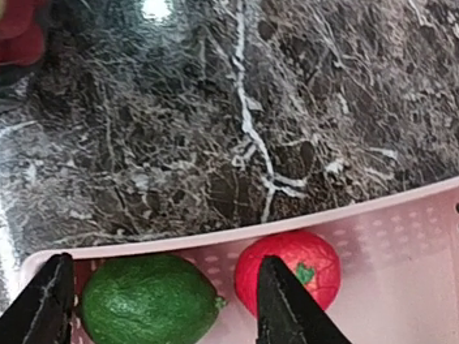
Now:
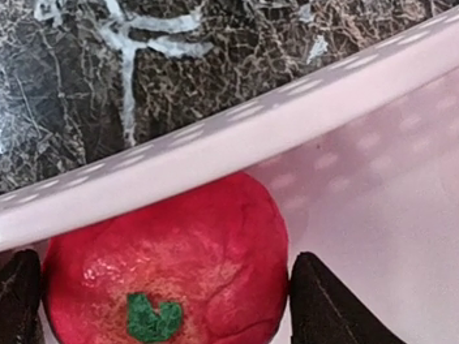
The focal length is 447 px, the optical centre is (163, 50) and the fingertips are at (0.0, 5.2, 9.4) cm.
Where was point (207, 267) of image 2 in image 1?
[322, 259]
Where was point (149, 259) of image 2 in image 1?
[304, 253]
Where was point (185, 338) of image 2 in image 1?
[311, 284]
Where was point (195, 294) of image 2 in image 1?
[317, 267]
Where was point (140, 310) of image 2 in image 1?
[300, 269]
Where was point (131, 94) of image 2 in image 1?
[268, 208]
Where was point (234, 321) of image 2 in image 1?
[326, 283]
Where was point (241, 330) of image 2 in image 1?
[329, 287]
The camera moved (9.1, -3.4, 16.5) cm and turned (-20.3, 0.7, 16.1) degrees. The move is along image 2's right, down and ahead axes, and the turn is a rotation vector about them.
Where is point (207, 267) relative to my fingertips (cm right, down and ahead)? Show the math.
Same point in image 1: (322, 259)
Lens distortion: too large to triangulate
Depth by eye: about 7.9 cm
Right of the camera: about 0.9 cm
Down from the camera: about 4.2 cm
Offset = (right, down, depth) - fingertips = (0.9, 4.2, 7.9) - (0.0, 5.2, 9.4) = (0.9, -1.0, -1.5) cm
Between the fingers? maybe
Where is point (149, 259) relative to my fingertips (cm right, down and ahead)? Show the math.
Same point in image 1: (304, 253)
Lens distortion: too large to triangulate
Depth by eye: about 7.9 cm
Right of the camera: about -0.3 cm
Down from the camera: about 4.0 cm
Offset = (right, down, depth) - fingertips = (-0.3, 4.0, 7.9) - (0.0, 5.2, 9.4) = (-0.3, -1.2, -1.5) cm
Between the fingers? maybe
